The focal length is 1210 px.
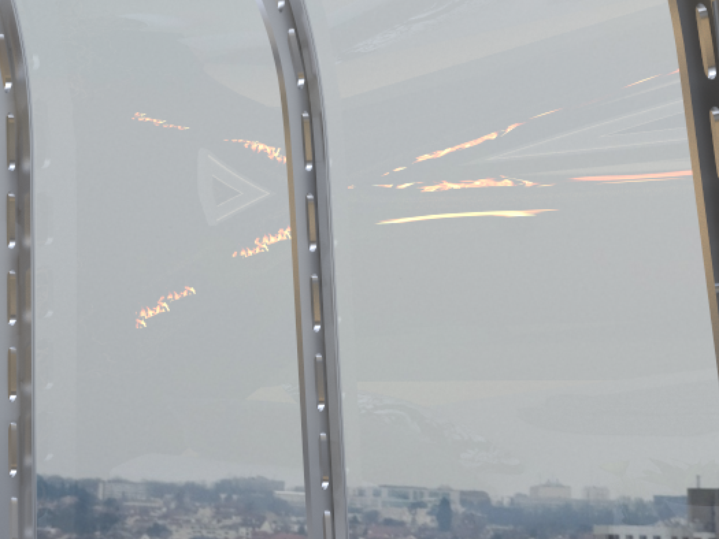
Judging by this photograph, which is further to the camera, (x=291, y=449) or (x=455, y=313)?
(x=291, y=449)

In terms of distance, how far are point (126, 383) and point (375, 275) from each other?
1.08 meters

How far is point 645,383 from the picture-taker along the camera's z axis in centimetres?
392

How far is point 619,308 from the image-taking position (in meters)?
3.95

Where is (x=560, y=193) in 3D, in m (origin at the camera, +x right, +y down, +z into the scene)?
(0.65, -0.25, 4.04)

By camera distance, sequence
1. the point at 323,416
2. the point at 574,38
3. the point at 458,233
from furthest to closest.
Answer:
the point at 323,416 → the point at 458,233 → the point at 574,38

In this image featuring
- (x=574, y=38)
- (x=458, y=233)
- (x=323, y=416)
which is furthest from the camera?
(x=323, y=416)

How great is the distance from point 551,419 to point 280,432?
1.10 metres

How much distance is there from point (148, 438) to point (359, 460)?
2.75 ft

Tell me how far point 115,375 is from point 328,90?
137 centimetres

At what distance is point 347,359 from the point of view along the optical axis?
4577 mm

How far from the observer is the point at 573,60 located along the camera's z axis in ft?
13.1

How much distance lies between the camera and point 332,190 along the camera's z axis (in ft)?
15.0

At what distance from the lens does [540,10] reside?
157 inches

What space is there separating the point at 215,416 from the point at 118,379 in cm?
41

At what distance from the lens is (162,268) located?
15.3 feet

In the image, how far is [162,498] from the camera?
470cm

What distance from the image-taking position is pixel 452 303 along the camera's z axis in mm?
4298

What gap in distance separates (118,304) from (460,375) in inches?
53.9

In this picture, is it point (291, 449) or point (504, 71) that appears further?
point (291, 449)

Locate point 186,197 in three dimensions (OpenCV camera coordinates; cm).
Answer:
(-66, -28, 464)

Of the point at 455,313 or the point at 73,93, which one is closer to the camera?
the point at 455,313

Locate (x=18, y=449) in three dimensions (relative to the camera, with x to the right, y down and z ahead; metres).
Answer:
(-1.34, 0.71, 4.68)
